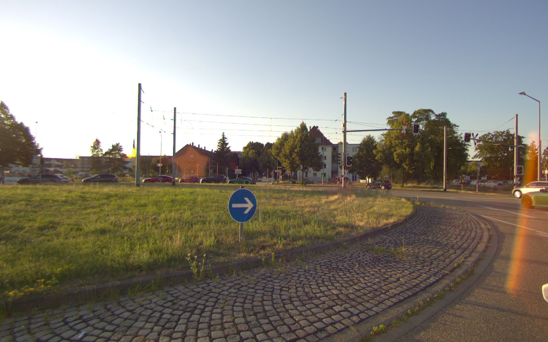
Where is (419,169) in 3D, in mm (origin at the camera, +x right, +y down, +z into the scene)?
(27312, -326, 54447)

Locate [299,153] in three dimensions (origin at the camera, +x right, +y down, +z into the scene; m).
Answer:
(4.93, -3.29, 56.51)

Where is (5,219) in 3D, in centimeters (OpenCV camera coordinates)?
(-578, 101, 628)

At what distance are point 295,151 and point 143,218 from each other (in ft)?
163

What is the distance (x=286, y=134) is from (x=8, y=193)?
201 ft

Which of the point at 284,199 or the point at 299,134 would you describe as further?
the point at 299,134

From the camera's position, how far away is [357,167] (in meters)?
59.9

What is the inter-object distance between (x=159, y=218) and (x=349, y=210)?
5.75 metres

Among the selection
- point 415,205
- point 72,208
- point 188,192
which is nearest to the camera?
point 72,208

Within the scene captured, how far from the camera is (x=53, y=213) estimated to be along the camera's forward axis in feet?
25.2

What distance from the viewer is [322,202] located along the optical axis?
41.0ft

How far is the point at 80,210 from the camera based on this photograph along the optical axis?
8116 millimetres

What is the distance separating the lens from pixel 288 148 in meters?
57.7

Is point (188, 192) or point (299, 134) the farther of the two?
point (299, 134)

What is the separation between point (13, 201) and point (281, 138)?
62.0 m

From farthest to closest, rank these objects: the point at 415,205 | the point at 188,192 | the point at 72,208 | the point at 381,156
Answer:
1. the point at 381,156
2. the point at 188,192
3. the point at 415,205
4. the point at 72,208

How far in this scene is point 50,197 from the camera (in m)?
10.6

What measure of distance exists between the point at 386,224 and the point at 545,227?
5408mm

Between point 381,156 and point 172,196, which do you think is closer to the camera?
point 172,196

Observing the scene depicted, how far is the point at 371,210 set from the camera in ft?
31.6

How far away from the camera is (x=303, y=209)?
963cm

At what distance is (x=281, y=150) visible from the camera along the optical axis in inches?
2326

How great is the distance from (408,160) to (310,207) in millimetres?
39623
